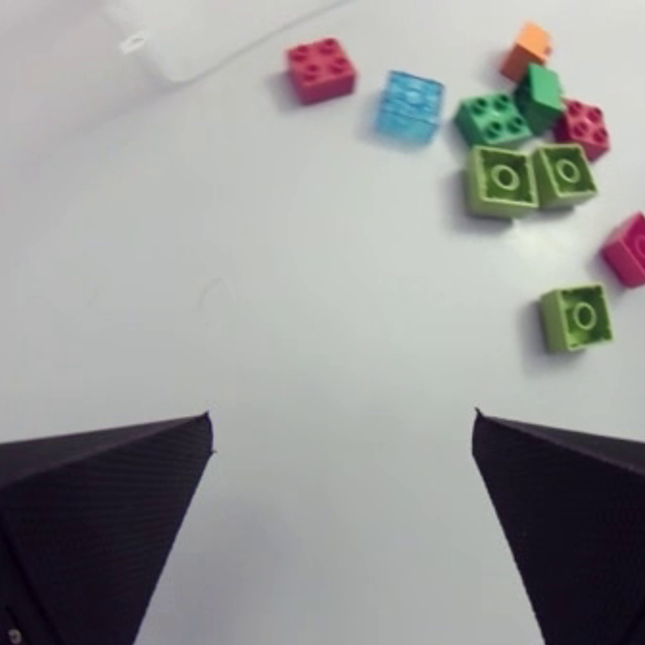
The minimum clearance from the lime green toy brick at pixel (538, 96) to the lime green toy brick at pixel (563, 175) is 1.5 cm.
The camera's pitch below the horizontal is 82°.
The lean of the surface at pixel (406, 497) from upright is 90°.
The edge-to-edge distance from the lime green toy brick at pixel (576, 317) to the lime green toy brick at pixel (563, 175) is 4.6 cm.
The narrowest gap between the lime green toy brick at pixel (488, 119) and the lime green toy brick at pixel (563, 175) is 0.9 cm.
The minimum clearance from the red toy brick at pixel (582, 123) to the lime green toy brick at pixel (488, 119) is 2.9 cm.
